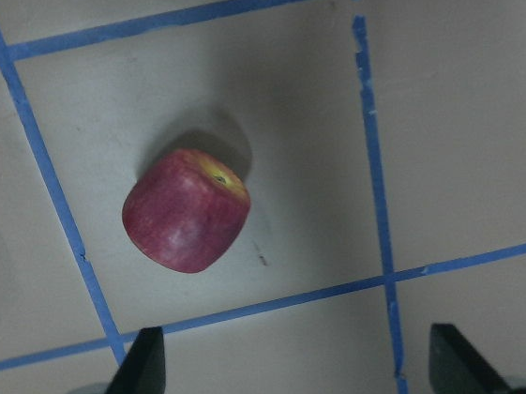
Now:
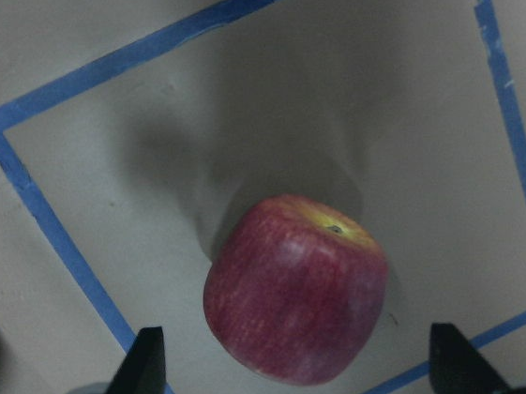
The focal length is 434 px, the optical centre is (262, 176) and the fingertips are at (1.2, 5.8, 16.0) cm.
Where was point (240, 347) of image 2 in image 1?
[136, 234]
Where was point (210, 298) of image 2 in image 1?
[126, 202]
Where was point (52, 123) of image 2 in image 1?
[48, 64]
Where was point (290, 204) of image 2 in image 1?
[193, 155]
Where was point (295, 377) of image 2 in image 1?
[166, 259]
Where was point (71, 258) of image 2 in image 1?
[42, 159]
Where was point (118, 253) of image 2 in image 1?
[76, 164]
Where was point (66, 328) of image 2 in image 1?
[27, 208]
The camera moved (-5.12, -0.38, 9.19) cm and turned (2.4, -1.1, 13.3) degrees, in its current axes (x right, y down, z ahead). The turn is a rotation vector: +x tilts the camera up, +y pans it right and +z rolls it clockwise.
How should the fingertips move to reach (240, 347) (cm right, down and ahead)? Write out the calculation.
In image 1: (136, 234)
Lens distortion: small
Without the rotation = (136, 234) rotated by (-2.4, 1.1, -13.3) degrees = (163, 279)
Parallax in x = 163 - 240 = -77 px
Pixels from centre = 163 - 262 = -99 px
Depth = (focal length * move right - pixels from centre * move ahead) / parallax = (434 * (-5.12) - (-99) * 9.19) / (-77) = (-2222.08 - (-909.81)) / (-77) = -1312.27 / (-77) = 17.0 cm
Right of the camera = (x - centre x) * depth / focal length = (240 - 262) * 17.0 / 434 = -0.9 cm
Down from the camera = (y - centre y) * depth / focal length = (347 - 176) * 17.0 / 434 = 6.7 cm
From the fingertips = (right, down, depth) - fingertips = (-0.9, 6.7, 17.0) - (1.2, 5.8, 16.0) = (-2.1, 0.9, 1.0) cm
Is that point where the fingertips would close? maybe
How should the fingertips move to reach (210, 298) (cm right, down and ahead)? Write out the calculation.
In image 1: (126, 202)
Lens distortion: small
Without the rotation = (126, 202) rotated by (-2.4, 1.1, -13.3) degrees = (146, 250)
Parallax in x = 146 - 210 = -64 px
Pixels from centre = 146 - 262 = -116 px
Depth = (focal length * move right - pixels from centre * move ahead) / parallax = (434 * (-5.12) - (-116) * 9.19) / (-64) = (-2222.08 - (-1066.04)) / (-64) = -1156.04 / (-64) = 18.1 cm
Right of the camera = (x - centre x) * depth / focal length = (210 - 262) * 18.1 / 434 = -2.2 cm
Down from the camera = (y - centre y) * depth / focal length = (298 - 176) * 18.1 / 434 = 5.1 cm
From the fingertips = (right, down, depth) - fingertips = (-2.2, 5.1, 18.1) - (1.2, 5.8, 16.0) = (-3.4, -0.7, 2.1) cm
Is that point where the fingertips would close? no
